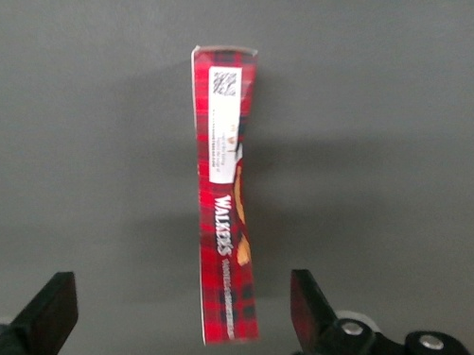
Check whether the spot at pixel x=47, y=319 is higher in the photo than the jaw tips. No.
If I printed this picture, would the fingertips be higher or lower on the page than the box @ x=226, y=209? Lower.
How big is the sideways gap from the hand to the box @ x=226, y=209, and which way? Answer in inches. 1.0 in to the right.
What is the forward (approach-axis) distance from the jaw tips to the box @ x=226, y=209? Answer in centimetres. 8.9 cm.
